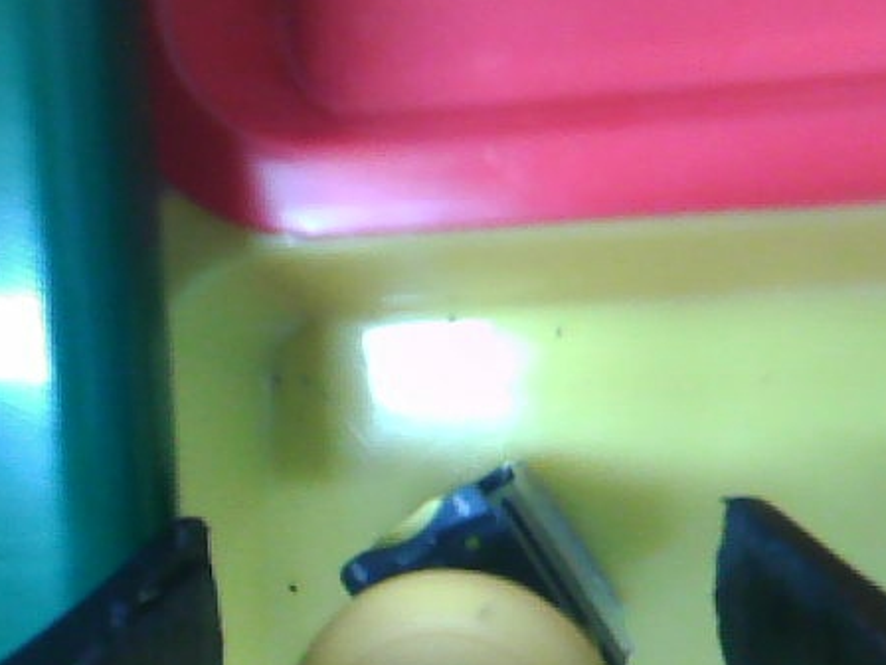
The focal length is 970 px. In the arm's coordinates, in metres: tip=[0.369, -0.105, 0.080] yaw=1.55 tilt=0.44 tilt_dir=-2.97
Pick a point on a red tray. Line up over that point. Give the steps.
Red tray: pixel (661, 46)
Spot straight below the gripper: (482, 587)
Error right in the image ≈ 0.030 m
Error up in the image ≈ 0.085 m
Image right, in the arm's axes = (cos(yaw), sin(yaw)) = (cos(1.55), sin(1.55)) = (0.021, 1.000)
Image up, in the arm's axes = (-sin(yaw), cos(yaw)) = (-1.000, 0.021)
Move = error right × image right + error up × image up = 0.030 × (0.021, 1.000) + 0.085 × (-1.000, 0.021) = (-0.084, 0.032) m
New position = tip + move = (0.369, -0.105) + (-0.084, 0.032) = (0.285, -0.073) m
Distance to move = √((-0.084)² + 0.032²) = 0.090 m
Lined up to begin with (within 0.02 m)? 0.090 ≥ 0.02, so no
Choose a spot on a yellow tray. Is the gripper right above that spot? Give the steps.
Yellow tray: pixel (863, 400)
Spot straight below the gripper: (482, 587)
Error right in the image ≈ 0.064 m
Error up in the image ≈ 0.020 m
Image right, in the arm's axes = (cos(yaw), sin(yaw)) = (cos(1.55), sin(1.55)) = (0.021, 1.000)
Image up, in the arm's axes = (-sin(yaw), cos(yaw)) = (-1.000, 0.021)
Move = error right × image right + error up × image up = 0.064 × (0.021, 1.000) + 0.020 × (-1.000, 0.021) = (-0.019, 0.064) m
New position = tip + move = (0.369, -0.105) + (-0.019, 0.064) = (0.350, -0.041) m
Distance to move = √((-0.019)² + 0.064²) = 0.067 m
Lined up (within 0.02 m)? 0.067 ≥ 0.02, so no
